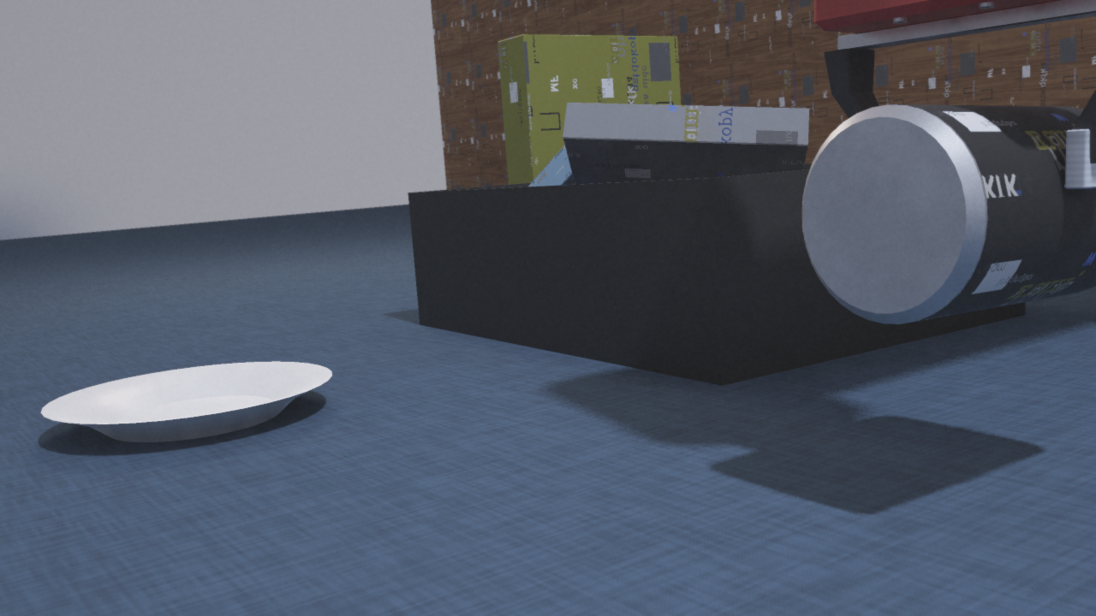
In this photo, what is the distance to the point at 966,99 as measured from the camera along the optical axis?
3108mm

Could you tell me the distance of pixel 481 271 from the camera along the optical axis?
814 millimetres

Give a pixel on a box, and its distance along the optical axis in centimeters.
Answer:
[682,141], 74.3 centimeters

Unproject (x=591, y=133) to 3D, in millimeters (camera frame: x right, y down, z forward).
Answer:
(32, -129, 756)

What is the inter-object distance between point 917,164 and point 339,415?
1.207 feet

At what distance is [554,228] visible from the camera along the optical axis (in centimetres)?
71.7

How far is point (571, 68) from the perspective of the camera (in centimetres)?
107.5

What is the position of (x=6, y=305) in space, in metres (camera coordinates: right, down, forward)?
(-0.749, -0.004, 1.407)

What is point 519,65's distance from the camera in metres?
1.053

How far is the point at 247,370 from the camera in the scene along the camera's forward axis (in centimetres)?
66.6

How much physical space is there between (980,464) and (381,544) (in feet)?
0.792

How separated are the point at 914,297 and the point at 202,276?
4.858 feet

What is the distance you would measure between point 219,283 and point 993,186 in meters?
1.337

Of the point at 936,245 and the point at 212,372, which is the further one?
the point at 212,372

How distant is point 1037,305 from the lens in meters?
0.791

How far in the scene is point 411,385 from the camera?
25.83 inches

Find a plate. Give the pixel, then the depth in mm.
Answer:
[188, 400], 638 mm

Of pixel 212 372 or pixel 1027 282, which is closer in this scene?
pixel 1027 282
